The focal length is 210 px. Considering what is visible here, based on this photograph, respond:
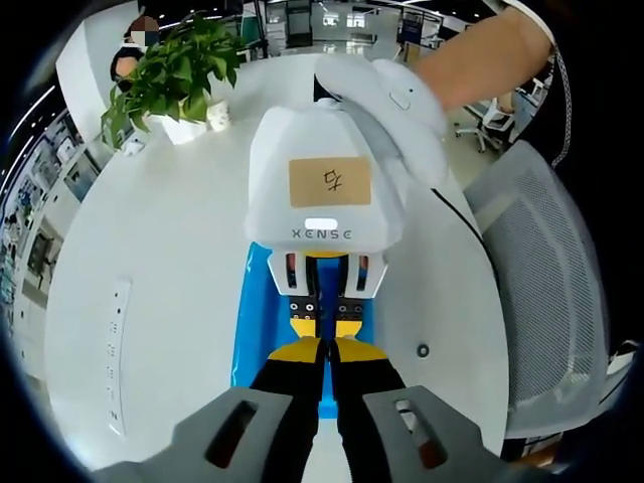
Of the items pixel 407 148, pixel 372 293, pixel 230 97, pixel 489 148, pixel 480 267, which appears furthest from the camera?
pixel 489 148

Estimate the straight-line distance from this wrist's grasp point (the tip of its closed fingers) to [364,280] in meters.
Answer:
0.05

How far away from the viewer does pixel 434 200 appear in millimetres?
310

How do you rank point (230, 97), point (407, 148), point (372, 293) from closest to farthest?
point (407, 148) → point (372, 293) → point (230, 97)

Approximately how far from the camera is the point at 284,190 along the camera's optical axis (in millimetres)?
65

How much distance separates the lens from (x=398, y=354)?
19.9cm

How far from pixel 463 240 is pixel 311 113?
29.7 cm

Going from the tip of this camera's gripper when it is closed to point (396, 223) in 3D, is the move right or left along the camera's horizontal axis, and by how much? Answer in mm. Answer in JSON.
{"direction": "right", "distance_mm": 20}

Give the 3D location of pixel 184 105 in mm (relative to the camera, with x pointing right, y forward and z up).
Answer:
(-302, 307, 294)

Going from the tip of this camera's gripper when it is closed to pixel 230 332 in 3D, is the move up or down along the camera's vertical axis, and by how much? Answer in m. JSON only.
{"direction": "down", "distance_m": 0.045}

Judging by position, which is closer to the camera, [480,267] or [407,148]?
[407,148]

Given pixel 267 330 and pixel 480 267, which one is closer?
pixel 267 330

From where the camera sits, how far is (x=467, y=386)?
16.7 cm

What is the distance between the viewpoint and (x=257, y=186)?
0.226ft

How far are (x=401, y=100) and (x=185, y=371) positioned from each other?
0.31 m

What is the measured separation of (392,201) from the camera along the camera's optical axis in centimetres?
6.8

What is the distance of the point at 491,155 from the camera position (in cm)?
161.0

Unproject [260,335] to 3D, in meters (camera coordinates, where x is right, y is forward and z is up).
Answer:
(-0.069, 0.200, -0.097)

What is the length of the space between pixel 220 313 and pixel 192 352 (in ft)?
0.22

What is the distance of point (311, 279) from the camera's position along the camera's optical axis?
0.15m

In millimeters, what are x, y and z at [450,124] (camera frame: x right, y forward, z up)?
(1459, 1904, 1388)

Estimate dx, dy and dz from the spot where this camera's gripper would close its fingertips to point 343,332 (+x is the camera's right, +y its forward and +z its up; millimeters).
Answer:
(11, 45, -14)

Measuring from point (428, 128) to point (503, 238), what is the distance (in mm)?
340

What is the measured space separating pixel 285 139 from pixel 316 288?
12.0cm

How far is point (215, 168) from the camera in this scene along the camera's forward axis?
0.36m

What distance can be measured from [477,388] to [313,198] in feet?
0.94

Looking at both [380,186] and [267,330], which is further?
[267,330]
